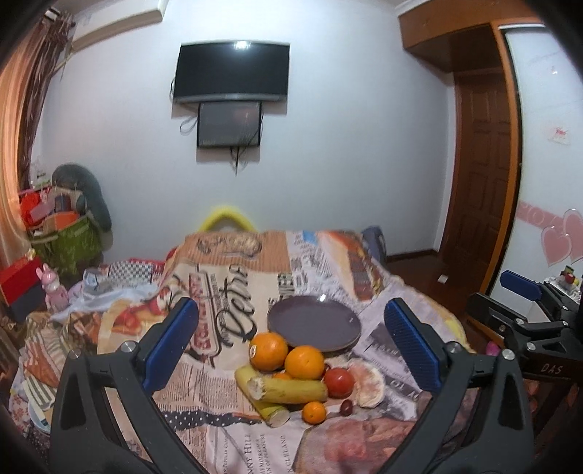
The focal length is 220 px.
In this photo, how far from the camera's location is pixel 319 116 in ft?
4.552

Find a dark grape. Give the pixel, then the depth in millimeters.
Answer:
(346, 407), 241 millimeters

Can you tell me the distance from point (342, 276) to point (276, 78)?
4.121ft

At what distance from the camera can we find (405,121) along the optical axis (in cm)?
155.4

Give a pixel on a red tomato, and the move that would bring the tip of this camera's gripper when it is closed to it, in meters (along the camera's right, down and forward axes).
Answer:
(339, 382), offset (0.069, 0.179, 0.140)

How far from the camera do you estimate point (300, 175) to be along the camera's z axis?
1.498m

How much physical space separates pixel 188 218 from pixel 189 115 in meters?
0.684

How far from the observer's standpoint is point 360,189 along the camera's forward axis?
5.414ft

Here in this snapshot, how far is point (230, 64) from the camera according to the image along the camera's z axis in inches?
41.61

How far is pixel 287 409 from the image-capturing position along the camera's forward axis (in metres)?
0.250

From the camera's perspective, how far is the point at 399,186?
1745 millimetres

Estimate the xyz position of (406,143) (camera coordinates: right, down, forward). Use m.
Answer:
(0.980, -0.784, 1.627)

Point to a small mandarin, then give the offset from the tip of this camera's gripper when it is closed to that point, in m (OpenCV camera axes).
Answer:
(314, 412), offset (0.030, 0.199, 0.096)

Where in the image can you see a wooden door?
[481,164]

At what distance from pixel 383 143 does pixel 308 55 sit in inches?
35.13

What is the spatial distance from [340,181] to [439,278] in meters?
1.278

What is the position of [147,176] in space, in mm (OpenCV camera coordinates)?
(-951, -383, 1211)

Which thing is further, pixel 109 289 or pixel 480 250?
pixel 480 250

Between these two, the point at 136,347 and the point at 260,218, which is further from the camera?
the point at 260,218

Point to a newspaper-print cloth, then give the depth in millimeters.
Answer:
(233, 292), 514 millimeters

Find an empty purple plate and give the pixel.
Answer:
(314, 322)

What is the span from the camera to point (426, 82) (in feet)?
4.837

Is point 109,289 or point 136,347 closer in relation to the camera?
point 136,347
